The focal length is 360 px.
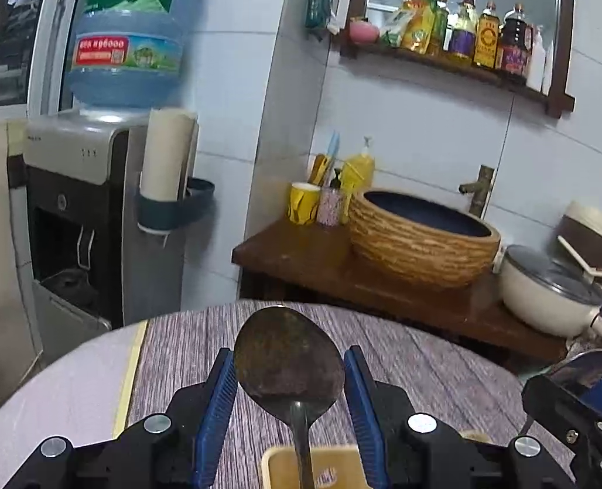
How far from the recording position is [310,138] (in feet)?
3.627

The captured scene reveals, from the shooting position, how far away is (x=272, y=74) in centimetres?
73.1

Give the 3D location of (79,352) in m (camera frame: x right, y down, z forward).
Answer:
(-0.277, 0.132, 0.372)

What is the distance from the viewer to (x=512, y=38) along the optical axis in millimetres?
756

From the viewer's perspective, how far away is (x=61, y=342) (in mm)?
762

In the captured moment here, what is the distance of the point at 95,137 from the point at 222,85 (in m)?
0.327

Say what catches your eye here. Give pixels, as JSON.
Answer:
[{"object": "tarnished metal spoon", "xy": [290, 358]}, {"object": "water dispenser", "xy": [91, 222]}]

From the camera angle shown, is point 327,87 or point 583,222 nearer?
point 583,222

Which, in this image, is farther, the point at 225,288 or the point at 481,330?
the point at 225,288

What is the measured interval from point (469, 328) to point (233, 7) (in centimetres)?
87.1

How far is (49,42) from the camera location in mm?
624

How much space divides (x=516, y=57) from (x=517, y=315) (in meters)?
0.685

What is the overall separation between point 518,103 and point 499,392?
2.862 ft

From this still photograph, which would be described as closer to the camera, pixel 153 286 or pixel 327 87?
pixel 153 286

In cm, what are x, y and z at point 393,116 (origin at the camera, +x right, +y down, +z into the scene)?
(28.6, -39.5, 103.6)

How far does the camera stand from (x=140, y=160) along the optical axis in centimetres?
62.6

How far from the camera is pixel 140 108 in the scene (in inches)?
26.53

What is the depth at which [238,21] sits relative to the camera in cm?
69.7
